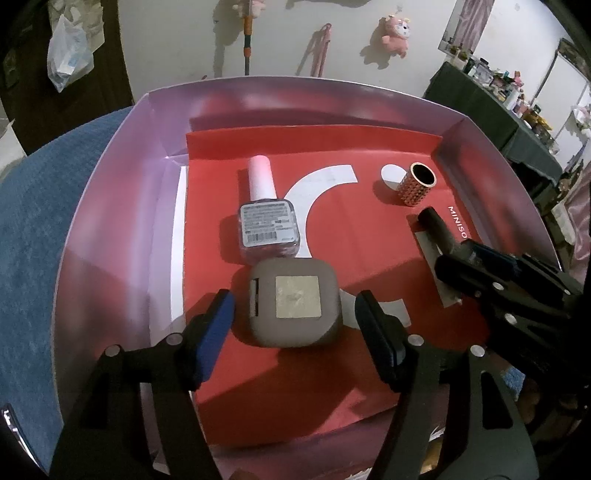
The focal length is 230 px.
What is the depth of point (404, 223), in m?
0.169
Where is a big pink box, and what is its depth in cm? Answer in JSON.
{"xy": [111, 222], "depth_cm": 9.0}
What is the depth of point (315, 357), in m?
0.113
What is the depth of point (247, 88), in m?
0.140
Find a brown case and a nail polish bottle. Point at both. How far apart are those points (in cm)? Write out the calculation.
Brown case: at (294, 303), depth ≈ 10.9 cm
Nail polish bottle: at (269, 229), depth ≈ 12.8 cm
Offset across the image ≈ 3.9 cm
Depth offset = 12.8 - 10.9 = 1.9 cm
Total distance = √(offset across the image² + depth offset²) = √(3.9² + 1.9²) = 4.3 cm
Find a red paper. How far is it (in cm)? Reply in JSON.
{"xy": [369, 229], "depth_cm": 16.1}
